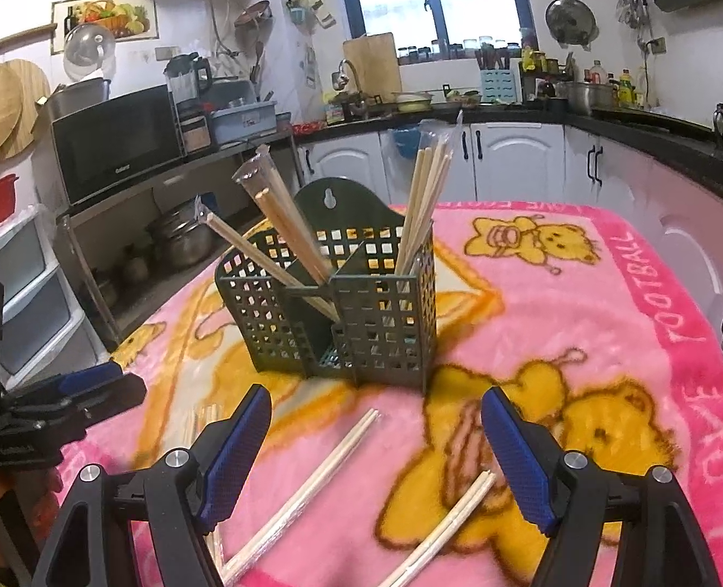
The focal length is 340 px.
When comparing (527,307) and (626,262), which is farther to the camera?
(626,262)

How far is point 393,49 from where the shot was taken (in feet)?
5.124

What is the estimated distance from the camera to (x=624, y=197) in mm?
594

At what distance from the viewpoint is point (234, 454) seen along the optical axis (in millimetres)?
83

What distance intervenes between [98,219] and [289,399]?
123.4 cm

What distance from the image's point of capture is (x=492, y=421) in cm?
10.2

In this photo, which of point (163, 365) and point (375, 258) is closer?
point (375, 258)

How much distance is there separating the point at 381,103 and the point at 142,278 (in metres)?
1.543

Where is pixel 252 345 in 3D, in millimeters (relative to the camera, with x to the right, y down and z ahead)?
(-104, 48, 304)

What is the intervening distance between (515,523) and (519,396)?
0.105m

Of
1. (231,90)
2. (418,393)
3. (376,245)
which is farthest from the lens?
(231,90)

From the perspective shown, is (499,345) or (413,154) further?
(413,154)

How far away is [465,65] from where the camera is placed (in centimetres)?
149.8

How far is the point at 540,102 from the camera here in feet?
4.295

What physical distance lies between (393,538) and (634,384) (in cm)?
22.3

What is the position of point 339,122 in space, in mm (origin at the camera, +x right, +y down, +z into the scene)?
(-119, -863, 1524)

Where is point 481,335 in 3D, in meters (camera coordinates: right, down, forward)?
(0.114, 0.039, 0.301)

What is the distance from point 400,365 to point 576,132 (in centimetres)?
119.7

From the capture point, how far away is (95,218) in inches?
37.43

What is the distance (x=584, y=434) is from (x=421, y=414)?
0.128 meters

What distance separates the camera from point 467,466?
193mm

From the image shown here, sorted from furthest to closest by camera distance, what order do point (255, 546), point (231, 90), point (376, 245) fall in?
point (231, 90) → point (376, 245) → point (255, 546)

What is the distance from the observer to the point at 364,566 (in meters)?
0.146
